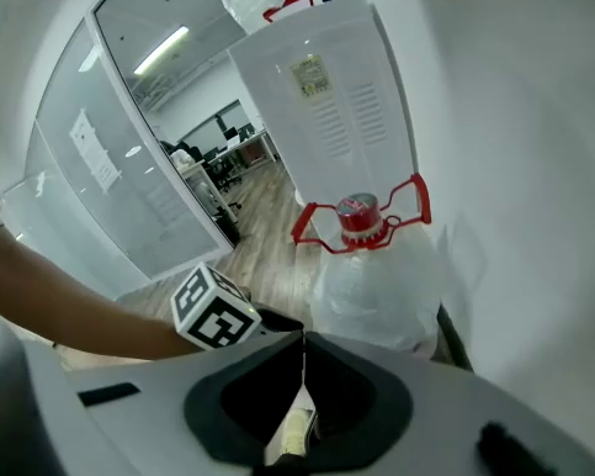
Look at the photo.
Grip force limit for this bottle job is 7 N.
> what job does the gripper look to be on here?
It looks like handling the large water bottles by the white cabinet, though the gripper isn't holding one yet.
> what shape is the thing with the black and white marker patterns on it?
a cube
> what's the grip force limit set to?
7 N
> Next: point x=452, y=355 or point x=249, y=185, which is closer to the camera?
point x=452, y=355
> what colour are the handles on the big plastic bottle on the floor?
The handles are red.
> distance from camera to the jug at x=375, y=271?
Estimated at 24.9 centimeters.
